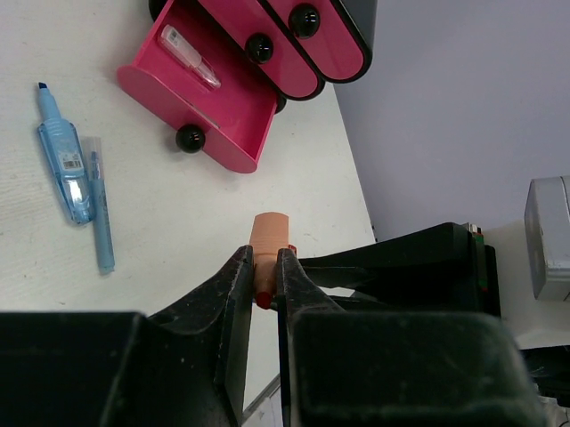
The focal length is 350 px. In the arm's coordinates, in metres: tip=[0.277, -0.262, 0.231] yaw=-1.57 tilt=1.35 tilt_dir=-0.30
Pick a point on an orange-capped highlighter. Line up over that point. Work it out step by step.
Orange-capped highlighter: pixel (270, 233)
Where the gripper would land: (63, 288)
Gap right in the image ≈ 0.019 m
Gap up in the image ≈ 0.017 m
Image right, in the arm's axes = (cos(yaw), sin(yaw)) = (cos(-1.57), sin(-1.57)) = (0.001, -1.000)
Image up, in the arm's axes = (-sin(yaw), cos(yaw)) = (1.000, 0.001)
Move = gap right · image right + gap up · image up = 0.019 · (0.001, -1.000) + 0.017 · (1.000, 0.001) = (0.017, -0.019) m
Target = tip + move = (0.277, -0.262) + (0.017, -0.019) = (0.294, -0.281) m
Distance to move = √(0.017² + (-0.019)²) = 0.025 m
Lined up already (within 0.02 m)? 0.025 ≥ 0.02, so no
